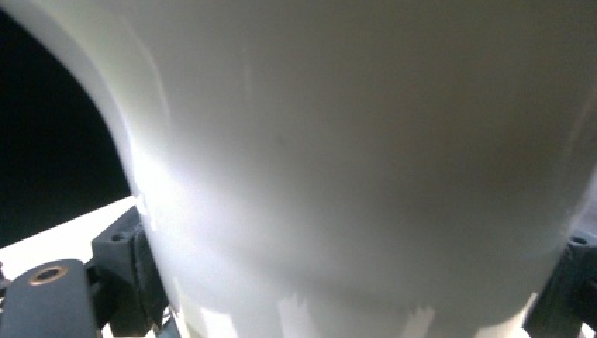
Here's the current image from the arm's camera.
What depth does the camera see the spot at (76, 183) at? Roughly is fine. I'd say 44 centimetres.
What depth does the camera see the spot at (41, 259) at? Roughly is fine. I'd say 37 centimetres.
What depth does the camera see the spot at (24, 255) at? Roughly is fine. I'd say 38 centimetres.
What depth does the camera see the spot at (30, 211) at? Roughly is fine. I'd say 41 centimetres.
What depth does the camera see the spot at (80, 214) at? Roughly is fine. I'd say 45 centimetres.
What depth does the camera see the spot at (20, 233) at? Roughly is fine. I'd say 40 centimetres.
